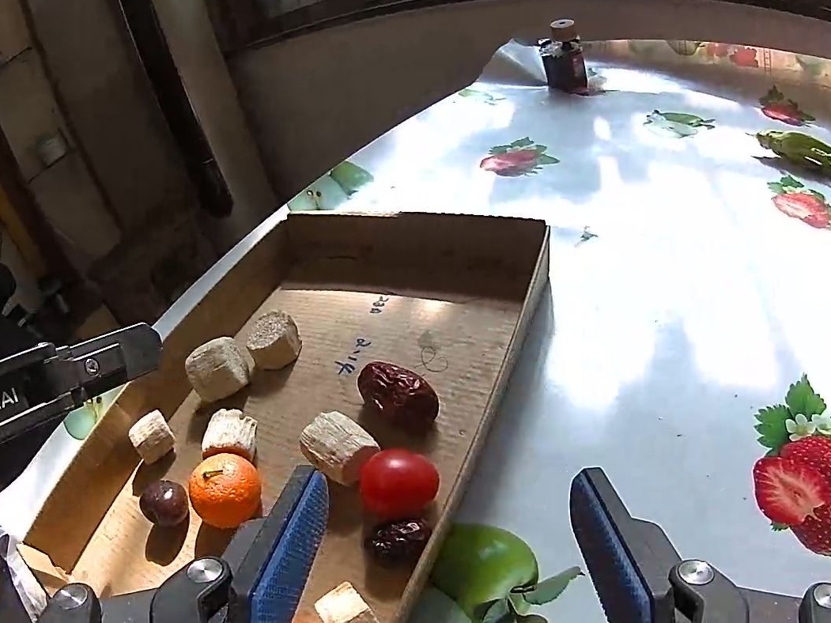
To bring the dark date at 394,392 into the middle of the view after focusing on the small dark bottle at 561,49, should I tell the operator to pan left or right?
Left
Would a gripper nudging the small orange at 223,488 straight to the image's closest side edge push it right or left?
Left
Reading the picture like a line of English text, which of the red tomato at 398,481 or the small orange at 223,488 would you reach last?
The red tomato
Rotate the picture 90 degrees clockwise: which edge, bottom or top, is the small dark bottle at 561,49 now closer to?
Bottom
If the red tomato at 398,481 were moved to exactly where the small dark bottle at 561,49 is, would it look smaller in the photo?
Yes
